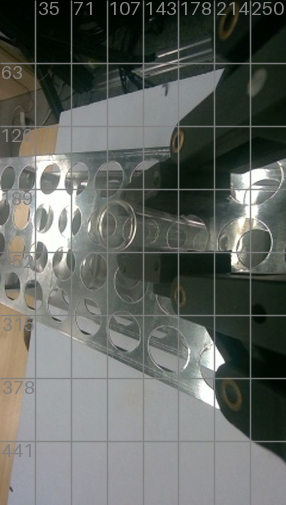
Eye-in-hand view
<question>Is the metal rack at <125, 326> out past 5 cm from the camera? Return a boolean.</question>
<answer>True</answer>
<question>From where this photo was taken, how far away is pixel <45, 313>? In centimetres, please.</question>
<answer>The camera sees pixel <45, 313> at a depth of 15.2 cm.</answer>
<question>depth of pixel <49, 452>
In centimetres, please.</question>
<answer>The camera sees pixel <49, 452> at a depth of 24.5 cm.</answer>
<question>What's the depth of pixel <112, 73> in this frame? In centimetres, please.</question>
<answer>The z-distance from the camera to pixel <112, 73> is 119.6 cm.</answer>
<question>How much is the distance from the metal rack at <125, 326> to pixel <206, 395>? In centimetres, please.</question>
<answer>The vector from the metal rack at <125, 326> to pixel <206, 395> has a length of 4.8 cm.</answer>
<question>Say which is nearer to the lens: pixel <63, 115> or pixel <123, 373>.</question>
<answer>In the depth comparison of pixel <63, 115> and pixel <123, 373>, the closer one is pixel <123, 373>.</answer>
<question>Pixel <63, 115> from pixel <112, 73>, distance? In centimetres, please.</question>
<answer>From pixel <63, 115> to pixel <112, 73> it is 115.6 cm.</answer>
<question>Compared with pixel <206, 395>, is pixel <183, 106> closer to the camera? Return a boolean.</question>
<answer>False</answer>
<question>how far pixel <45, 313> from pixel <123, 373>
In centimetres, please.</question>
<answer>As the crow flies, pixel <45, 313> to pixel <123, 373> is 9.2 cm.</answer>
